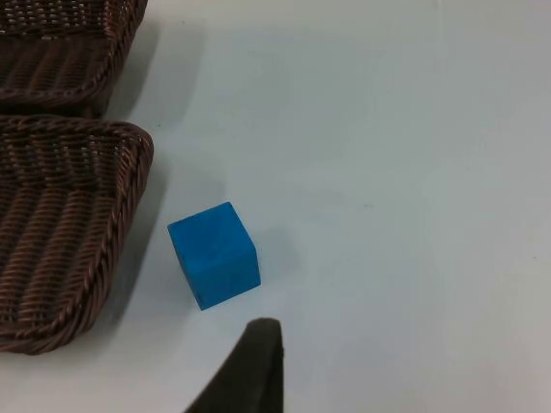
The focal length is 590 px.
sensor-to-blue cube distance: 0.407 metres
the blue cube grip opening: 0.051 metres
